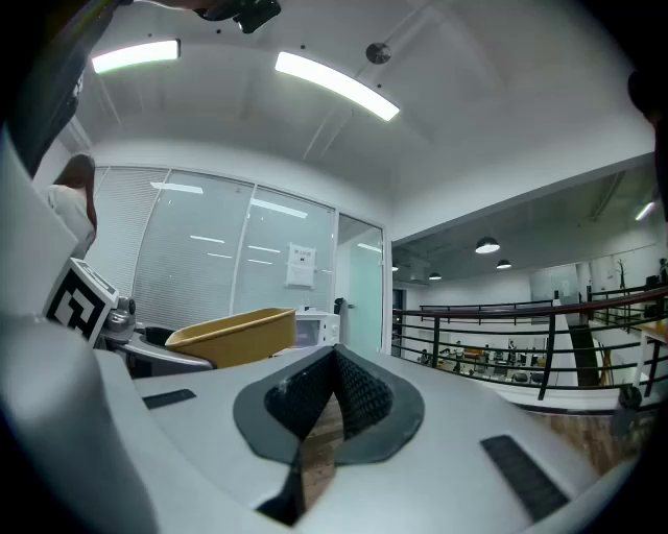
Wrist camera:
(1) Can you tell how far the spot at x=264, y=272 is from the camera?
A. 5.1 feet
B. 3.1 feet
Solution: A.
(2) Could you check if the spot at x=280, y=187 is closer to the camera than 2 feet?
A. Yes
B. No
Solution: B.
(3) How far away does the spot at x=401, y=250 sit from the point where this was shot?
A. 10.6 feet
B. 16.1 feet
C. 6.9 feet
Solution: B.
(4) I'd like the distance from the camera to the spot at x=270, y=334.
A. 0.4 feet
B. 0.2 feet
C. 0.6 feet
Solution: C.
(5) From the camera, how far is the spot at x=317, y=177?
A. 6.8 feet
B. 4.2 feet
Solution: A.
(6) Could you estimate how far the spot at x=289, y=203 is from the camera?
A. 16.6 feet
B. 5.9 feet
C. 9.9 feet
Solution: B.
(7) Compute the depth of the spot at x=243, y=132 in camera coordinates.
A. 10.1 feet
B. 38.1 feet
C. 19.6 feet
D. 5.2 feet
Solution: D.
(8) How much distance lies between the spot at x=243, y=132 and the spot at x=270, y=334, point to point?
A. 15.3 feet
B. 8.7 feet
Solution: B.
